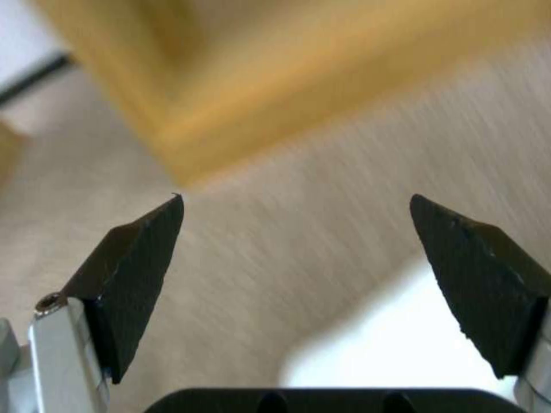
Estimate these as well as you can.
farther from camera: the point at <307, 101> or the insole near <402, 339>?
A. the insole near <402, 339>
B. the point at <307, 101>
B. the point at <307, 101>
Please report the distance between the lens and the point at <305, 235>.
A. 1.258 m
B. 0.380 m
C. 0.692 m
B. 0.380 m
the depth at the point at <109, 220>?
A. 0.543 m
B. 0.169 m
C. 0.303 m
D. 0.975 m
A. 0.543 m
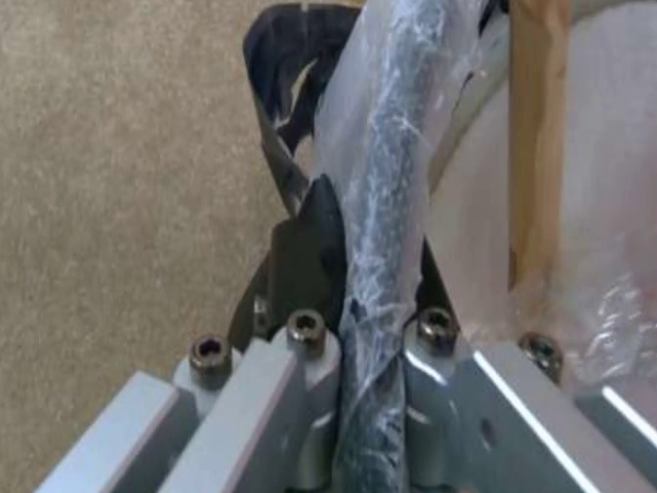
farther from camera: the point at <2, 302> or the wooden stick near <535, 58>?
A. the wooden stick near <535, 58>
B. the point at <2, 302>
B. the point at <2, 302>
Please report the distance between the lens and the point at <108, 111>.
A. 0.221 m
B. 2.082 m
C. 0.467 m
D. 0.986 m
C. 0.467 m
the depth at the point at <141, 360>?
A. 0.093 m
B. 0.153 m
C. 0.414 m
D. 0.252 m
C. 0.414 m
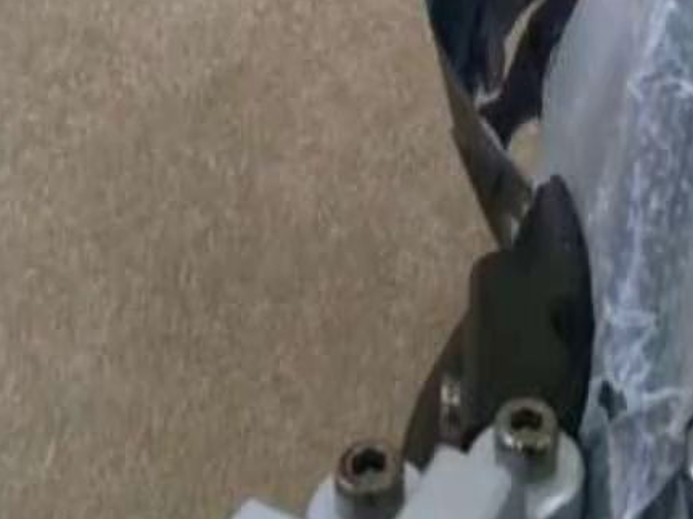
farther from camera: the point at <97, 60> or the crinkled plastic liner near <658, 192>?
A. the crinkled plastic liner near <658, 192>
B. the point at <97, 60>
B. the point at <97, 60>
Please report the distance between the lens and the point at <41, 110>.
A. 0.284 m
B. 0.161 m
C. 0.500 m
C. 0.500 m
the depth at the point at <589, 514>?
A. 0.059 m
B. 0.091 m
B. 0.091 m
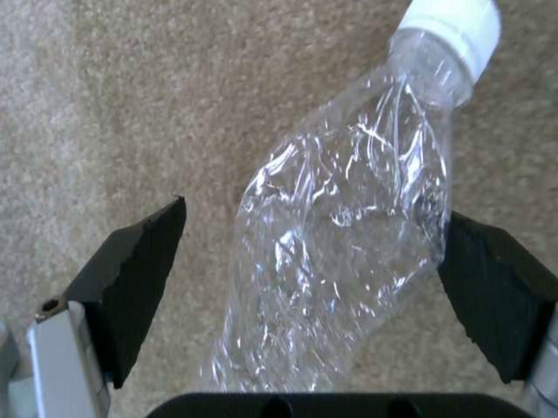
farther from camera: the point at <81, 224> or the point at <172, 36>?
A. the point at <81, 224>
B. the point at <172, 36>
A. the point at <81, 224>
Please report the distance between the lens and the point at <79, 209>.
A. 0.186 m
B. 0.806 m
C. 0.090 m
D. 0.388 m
A. 0.186 m
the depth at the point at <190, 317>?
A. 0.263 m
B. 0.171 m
B. 0.171 m
